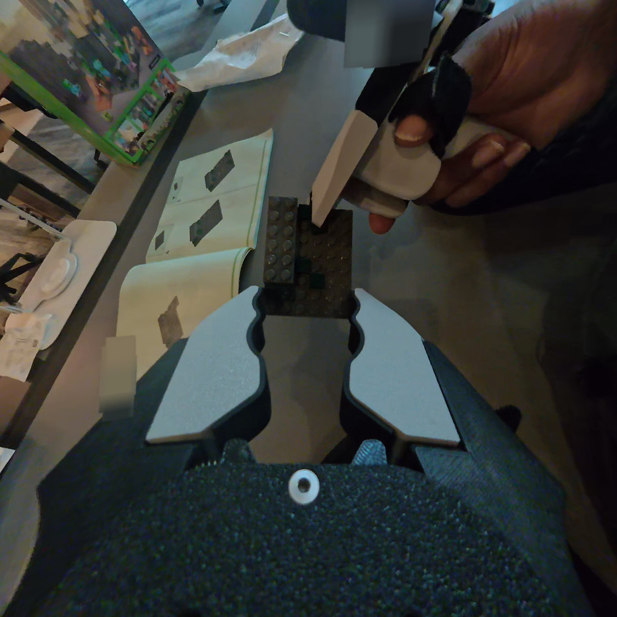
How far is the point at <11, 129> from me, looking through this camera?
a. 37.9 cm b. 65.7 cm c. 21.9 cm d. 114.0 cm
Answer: d.
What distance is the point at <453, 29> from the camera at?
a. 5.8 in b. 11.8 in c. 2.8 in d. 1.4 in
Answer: a.
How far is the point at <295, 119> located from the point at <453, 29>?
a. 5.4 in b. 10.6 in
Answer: b.
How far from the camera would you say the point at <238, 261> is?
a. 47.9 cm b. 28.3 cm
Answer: b.
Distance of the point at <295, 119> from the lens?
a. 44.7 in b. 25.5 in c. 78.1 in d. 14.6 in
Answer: d.
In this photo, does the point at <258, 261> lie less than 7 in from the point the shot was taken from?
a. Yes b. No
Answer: b.
